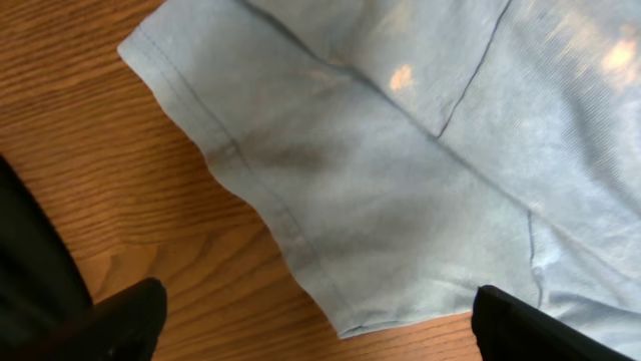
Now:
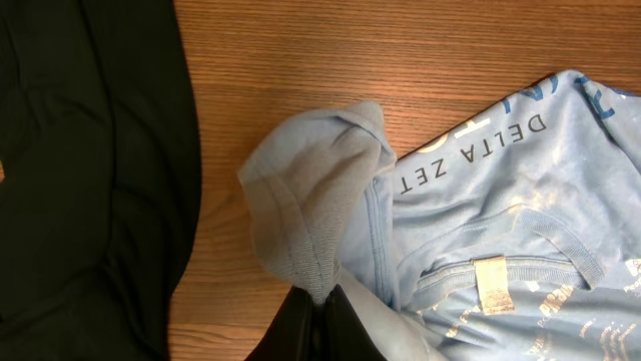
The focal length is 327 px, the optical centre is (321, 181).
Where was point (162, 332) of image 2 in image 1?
out of view
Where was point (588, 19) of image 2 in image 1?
out of view
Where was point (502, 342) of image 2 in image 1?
out of view
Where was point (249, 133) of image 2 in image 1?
[92, 164]
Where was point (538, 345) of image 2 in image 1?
out of view
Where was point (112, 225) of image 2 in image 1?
out of view
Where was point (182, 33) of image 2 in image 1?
out of view
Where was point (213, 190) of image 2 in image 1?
[90, 256]
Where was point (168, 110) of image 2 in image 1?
out of view
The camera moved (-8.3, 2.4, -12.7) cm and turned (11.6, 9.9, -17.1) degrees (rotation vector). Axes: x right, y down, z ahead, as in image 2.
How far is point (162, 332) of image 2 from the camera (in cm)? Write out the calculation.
Match in image 1: out of view, so can't triangulate
Depth by eye ~ 27.6 cm
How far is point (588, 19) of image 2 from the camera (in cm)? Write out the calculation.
Match in image 1: out of view, so can't triangulate
Depth by eye ~ 27.1 cm
